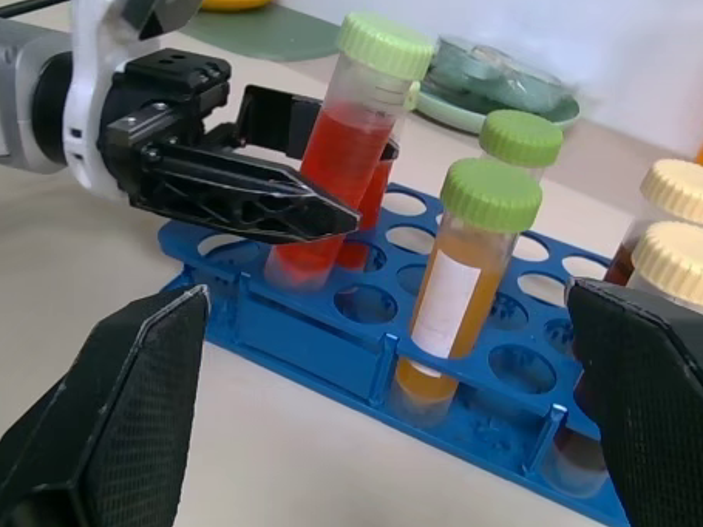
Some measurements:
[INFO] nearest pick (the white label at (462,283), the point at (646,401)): point at (646,401)
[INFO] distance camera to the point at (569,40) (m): 0.662
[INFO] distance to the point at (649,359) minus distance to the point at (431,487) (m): -0.173
